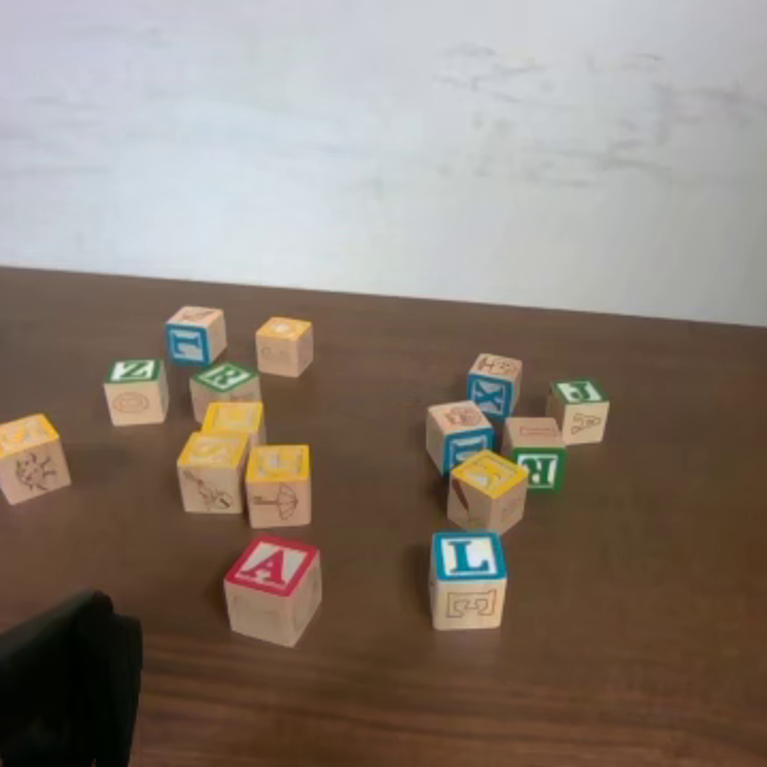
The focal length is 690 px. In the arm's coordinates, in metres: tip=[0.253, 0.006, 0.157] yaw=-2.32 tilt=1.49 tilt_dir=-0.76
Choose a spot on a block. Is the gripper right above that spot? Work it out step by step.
Block: pixel (275, 589)
Going straight down, the gripper lands: below the image
Error right in the image ≈ -0.067 m
Error up in the image ≈ 0.135 m
Image right, in the arm's axes = (cos(yaw), sin(yaw)) = (cos(-2.32), sin(-2.32)) = (-0.681, -0.732)
Image up, in the arm's axes = (-sin(yaw), cos(yaw)) = (0.732, -0.681)
Move = error right × image right + error up × image up = -0.067 × (-0.681, -0.732) + 0.135 × (0.732, -0.681) = (0.144, -0.043) m
Goal = tip + move = (0.253, 0.006) + (0.144, -0.043) = (0.397, -0.037) m
Distance to move = √(0.144² + (-0.043)²) = 0.150 m
Lined up (within 0.02 m)? 0.150 ≥ 0.02, so no
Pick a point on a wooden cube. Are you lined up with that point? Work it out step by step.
Wooden cube: pixel (24, 448)
Going straight down, the gripper lands: below the image
Error right in the image ≈ -0.216 m
Error up in the image ≈ 0.222 m
Image right, in the arm's axes = (cos(yaw), sin(yaw)) = (cos(-2.32), sin(-2.32)) = (-0.681, -0.732)
Image up, in the arm's axes = (-sin(yaw), cos(yaw)) = (0.732, -0.681)
Move = error right × image right + error up × image up = -0.216 × (-0.681, -0.732) + 0.222 × (0.732, -0.681) = (0.310, 0.007) m
Goal = tip + move = (0.253, 0.006) + (0.310, 0.007) = (0.563, 0.013) m
Distance to move = √(0.310² + 0.007²) = 0.310 m
Lined up (within 0.02 m)? 0.310 ≥ 0.02, so no
